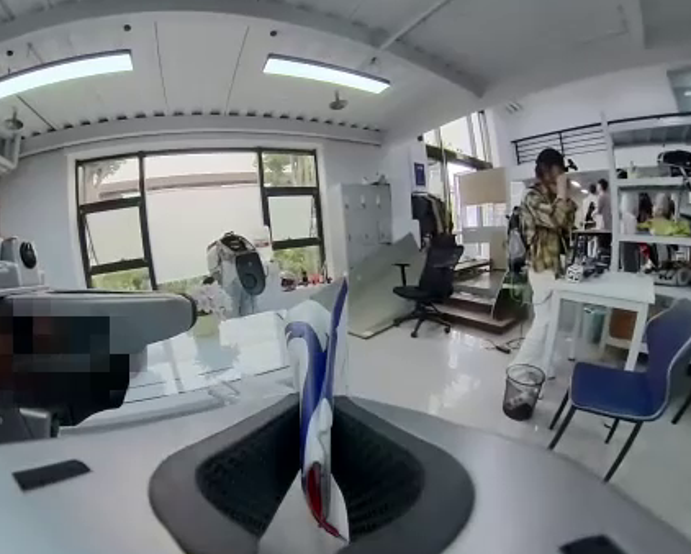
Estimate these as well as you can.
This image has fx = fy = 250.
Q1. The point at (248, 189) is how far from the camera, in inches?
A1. 131.9

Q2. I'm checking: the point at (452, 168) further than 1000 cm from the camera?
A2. no

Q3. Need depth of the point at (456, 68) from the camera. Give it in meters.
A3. 2.154

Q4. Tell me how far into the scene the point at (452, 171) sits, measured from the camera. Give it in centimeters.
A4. 551.7

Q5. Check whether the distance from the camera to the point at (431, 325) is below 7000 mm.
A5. yes

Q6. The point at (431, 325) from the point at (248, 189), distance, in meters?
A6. 3.105

